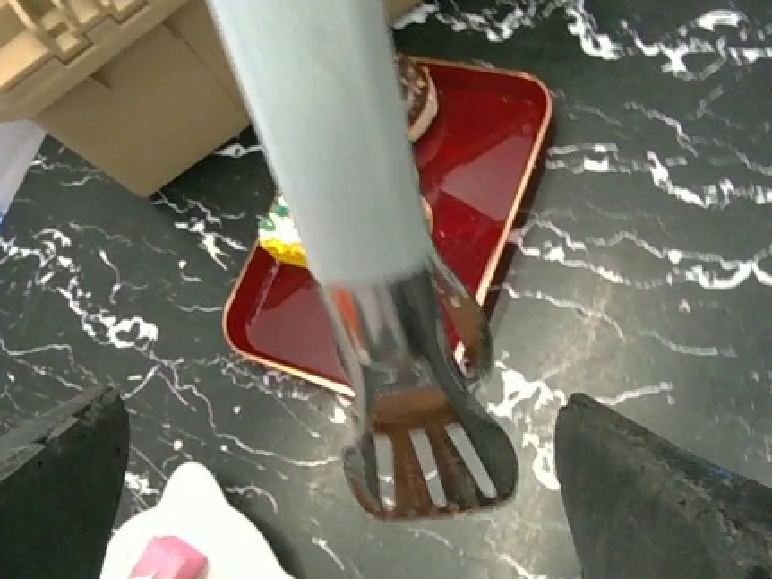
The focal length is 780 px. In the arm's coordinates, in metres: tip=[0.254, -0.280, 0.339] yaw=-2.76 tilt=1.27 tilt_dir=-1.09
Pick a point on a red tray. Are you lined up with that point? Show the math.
Red tray: pixel (479, 147)
Where the gripper would land if lowered vertically: (524, 547)
Error right in the image: about -0.008 m
Error up in the image: about 0.261 m
Image right, in the arm's axes = (cos(yaw), sin(yaw)) = (cos(-2.76), sin(-2.76)) = (-0.928, -0.372)
Image up, in the arm's axes = (-sin(yaw), cos(yaw)) = (0.372, -0.928)
Move = error right * image right + error up * image up = -0.008 * (-0.928, -0.372) + 0.261 * (0.372, -0.928) = (0.105, -0.239) m
Goal = tip + move = (0.254, -0.280) + (0.105, -0.239) = (0.359, -0.519) m
Distance to move = sqrt(0.105^2 + (-0.239)^2) = 0.261 m
Lined up (within 0.02 m)? 0.261 >= 0.02, so no
